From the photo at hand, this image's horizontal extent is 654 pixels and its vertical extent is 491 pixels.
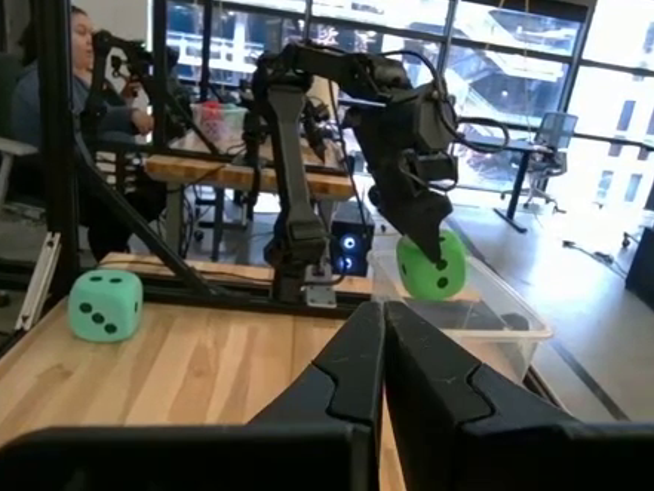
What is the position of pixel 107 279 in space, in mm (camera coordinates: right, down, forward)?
(-308, 48, 689)

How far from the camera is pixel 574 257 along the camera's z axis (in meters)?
3.86

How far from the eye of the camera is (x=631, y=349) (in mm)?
2522

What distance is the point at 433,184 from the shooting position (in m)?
0.62

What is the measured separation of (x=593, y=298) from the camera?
311.5 cm

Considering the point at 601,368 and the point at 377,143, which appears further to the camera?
the point at 601,368

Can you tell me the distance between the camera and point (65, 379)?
0.61m

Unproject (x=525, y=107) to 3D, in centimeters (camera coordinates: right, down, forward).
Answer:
(203.8, -141.3, 482.4)

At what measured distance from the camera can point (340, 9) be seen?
15.201ft

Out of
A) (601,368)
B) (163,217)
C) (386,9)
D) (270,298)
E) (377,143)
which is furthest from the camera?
(386,9)

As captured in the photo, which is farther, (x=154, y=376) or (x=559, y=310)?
(x=559, y=310)

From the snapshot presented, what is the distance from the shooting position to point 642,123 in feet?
15.70

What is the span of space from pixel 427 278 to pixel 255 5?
4.65 metres

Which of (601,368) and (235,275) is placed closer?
(235,275)

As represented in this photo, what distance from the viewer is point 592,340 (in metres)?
2.58

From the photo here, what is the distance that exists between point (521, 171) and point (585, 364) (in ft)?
8.95

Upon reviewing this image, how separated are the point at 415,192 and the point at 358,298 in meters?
0.33

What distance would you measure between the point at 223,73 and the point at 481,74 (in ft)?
8.42

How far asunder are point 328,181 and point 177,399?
1.27 m

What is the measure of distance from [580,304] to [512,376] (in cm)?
278.7

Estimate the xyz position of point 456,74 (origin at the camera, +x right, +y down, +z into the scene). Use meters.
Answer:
(1.302, -1.716, 4.774)

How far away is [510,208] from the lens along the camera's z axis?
15.125 ft

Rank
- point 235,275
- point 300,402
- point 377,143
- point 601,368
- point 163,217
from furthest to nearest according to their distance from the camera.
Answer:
point 601,368 → point 163,217 → point 235,275 → point 377,143 → point 300,402
